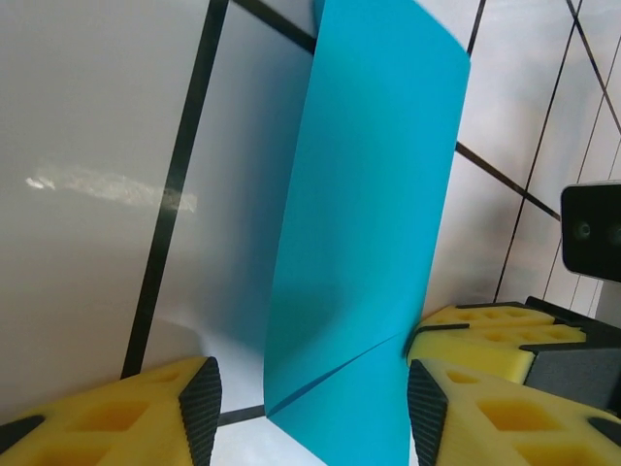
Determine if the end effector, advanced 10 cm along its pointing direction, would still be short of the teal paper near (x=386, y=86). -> nope
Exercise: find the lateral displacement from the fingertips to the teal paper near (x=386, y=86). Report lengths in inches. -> 0.8 in right
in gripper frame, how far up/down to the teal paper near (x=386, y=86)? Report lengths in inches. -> 2.4 in up
